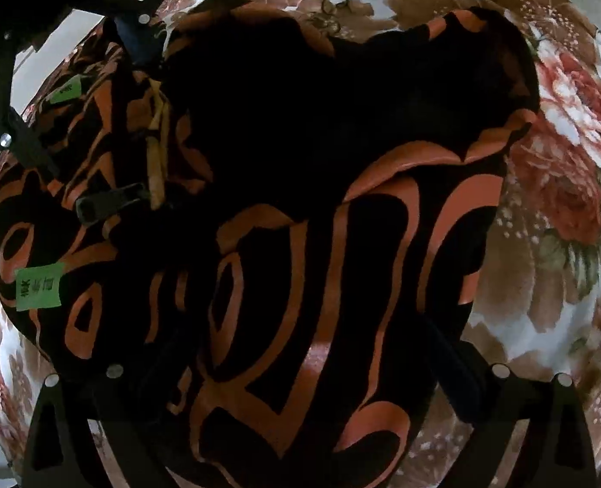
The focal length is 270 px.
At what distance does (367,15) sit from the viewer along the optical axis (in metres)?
0.229

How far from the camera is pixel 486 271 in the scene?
14.0 cm

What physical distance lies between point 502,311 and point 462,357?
0.314ft

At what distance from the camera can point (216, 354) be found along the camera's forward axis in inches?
3.64

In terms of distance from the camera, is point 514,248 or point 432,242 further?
point 514,248

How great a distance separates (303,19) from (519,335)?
0.400 metres

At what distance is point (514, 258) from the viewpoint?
5.43 inches

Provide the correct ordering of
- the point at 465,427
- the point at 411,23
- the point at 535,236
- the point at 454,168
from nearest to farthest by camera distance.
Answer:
1. the point at 454,168
2. the point at 465,427
3. the point at 535,236
4. the point at 411,23

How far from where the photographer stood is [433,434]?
0.373 ft

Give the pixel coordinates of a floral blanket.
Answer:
(570, 178)

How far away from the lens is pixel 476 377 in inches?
2.38

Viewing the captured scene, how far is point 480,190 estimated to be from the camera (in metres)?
0.089

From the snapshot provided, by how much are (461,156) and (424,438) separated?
0.153 m

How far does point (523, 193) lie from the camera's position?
0.486 ft

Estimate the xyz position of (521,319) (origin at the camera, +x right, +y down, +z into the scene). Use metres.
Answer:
(0.145, 0.050, 0.125)

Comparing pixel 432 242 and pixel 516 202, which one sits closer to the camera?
pixel 432 242

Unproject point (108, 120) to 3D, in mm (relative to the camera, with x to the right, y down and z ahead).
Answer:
(-96, -60, 96)

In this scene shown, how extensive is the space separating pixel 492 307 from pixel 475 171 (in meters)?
0.097
